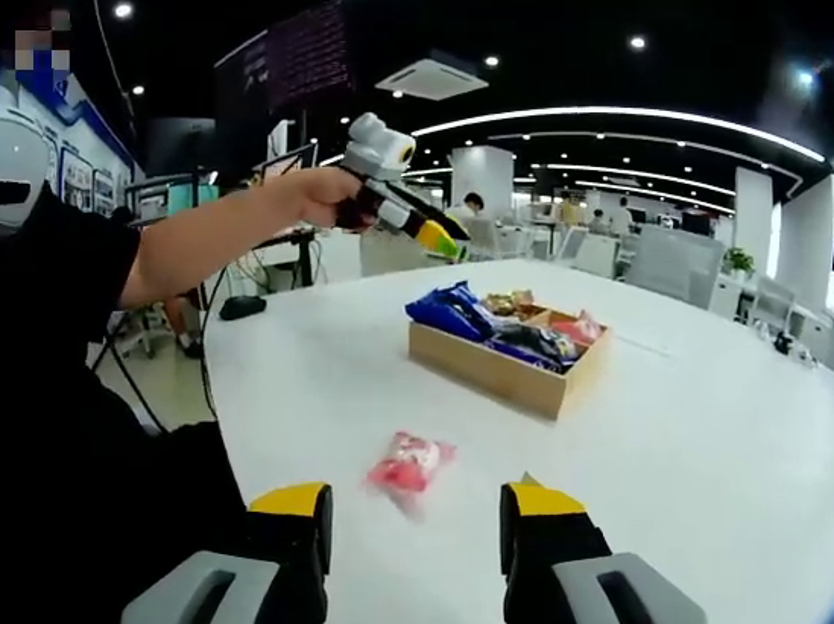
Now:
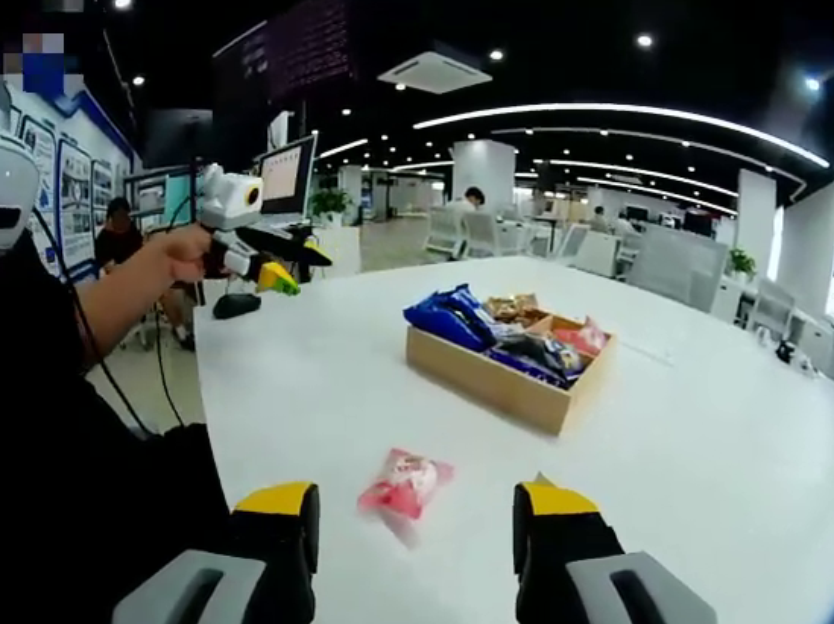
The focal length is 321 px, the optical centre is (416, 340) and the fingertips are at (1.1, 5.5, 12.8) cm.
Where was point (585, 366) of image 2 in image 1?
[580, 354]
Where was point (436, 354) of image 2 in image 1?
[437, 345]
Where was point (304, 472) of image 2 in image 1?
[316, 467]
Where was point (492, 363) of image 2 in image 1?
[491, 352]
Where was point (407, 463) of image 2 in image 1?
[411, 443]
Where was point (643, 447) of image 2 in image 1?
[640, 431]
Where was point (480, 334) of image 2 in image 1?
[479, 327]
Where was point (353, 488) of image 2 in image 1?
[360, 467]
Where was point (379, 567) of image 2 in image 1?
[384, 541]
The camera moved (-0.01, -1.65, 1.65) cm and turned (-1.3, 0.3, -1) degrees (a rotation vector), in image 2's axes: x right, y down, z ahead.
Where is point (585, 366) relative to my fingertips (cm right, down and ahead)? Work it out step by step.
In image 1: (580, 354)
Lens distortion: too large to triangulate
Estimated depth ~ 32.4 cm
Right of the camera ~ 18.9 cm
Down from the camera ~ 3.0 cm
From the fingertips = (right, down, depth) - fingertips = (18.9, 3.0, 32.4) - (1.1, 5.5, 12.8) = (17.8, -2.5, 19.6) cm
Between the fingers? no
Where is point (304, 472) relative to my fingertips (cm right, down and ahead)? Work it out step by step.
In image 1: (316, 467)
Lens distortion: too large to triangulate
Estimated depth ~ 22.2 cm
Right of the camera ~ -8.7 cm
Down from the camera ~ 10.3 cm
From the fingertips = (right, down, depth) - fingertips = (-8.7, 10.3, 22.2) - (1.1, 5.5, 12.8) = (-9.8, 4.8, 9.4) cm
Between the fingers? no
